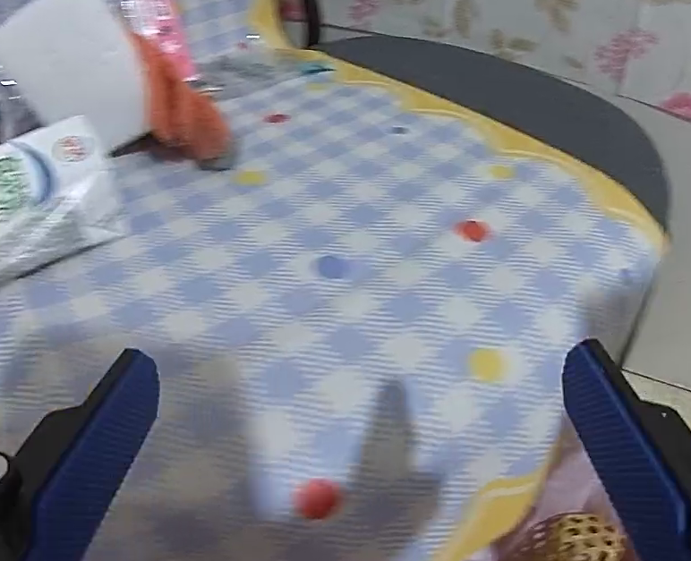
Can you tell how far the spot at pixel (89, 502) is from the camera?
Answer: Roughly 8.1 centimetres.
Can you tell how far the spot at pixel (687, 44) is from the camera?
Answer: Roughly 44.6 centimetres.
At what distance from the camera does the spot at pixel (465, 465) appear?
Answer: Roughly 20.0 centimetres.
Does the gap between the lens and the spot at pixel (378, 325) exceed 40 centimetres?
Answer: Nope.
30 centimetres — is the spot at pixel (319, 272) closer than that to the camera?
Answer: Yep.
